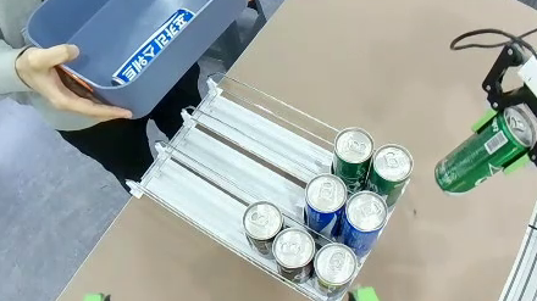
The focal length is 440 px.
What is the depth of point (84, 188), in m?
1.788
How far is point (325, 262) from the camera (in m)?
0.507
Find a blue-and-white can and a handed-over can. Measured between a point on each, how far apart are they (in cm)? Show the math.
Blue-and-white can: pixel (325, 190), depth ≈ 53.0 cm
Handed-over can: pixel (507, 138), depth ≈ 37.6 cm
Offset in the image plane ≈ 16.9 cm
Depth offset = 53.0 - 37.6 = 15.4 cm
Distance = √(offset in the image plane² + depth offset²) = √(16.9² + 15.4²) = 22.9 cm
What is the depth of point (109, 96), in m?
0.514
